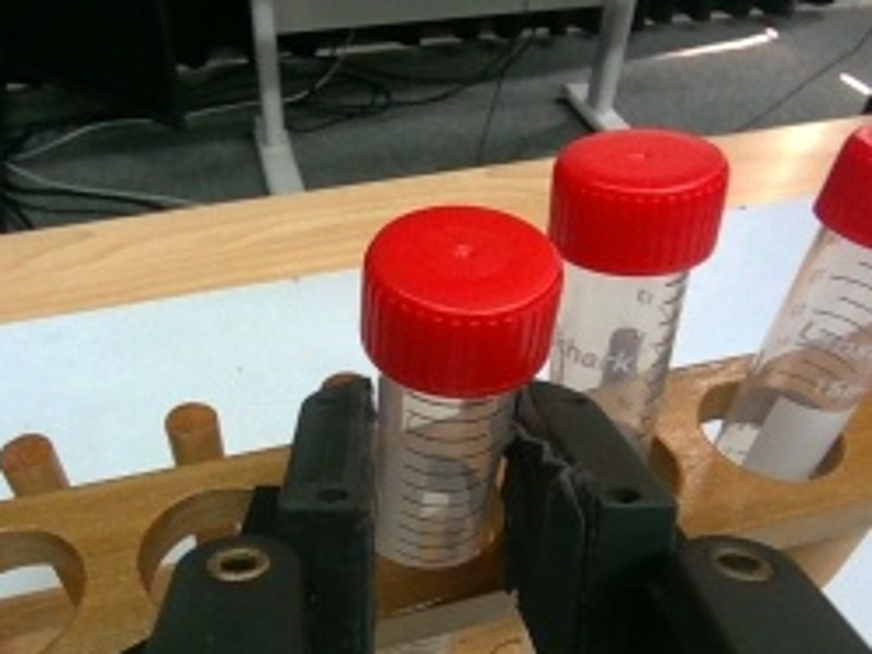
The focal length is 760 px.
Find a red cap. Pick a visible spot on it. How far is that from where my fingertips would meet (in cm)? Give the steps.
Where the fingertips would meet: pixel (436, 471), depth ≈ 11.4 cm
Red cap: pixel (460, 278), depth ≈ 6.9 cm
Forward = object depth - fingertip depth = 6.9 - 11.4 = -4.5 cm
Right of the fingertips ≈ -0.2 cm
Down from the fingertips ≈ -2.0 cm
Distance = √(forward² + right² + down²) = √((-4.5)² + (-0.2)² + (-2.0)²) = 4.9 cm
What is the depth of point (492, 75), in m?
1.912
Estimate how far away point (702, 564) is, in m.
0.067
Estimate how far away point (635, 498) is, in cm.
7.2
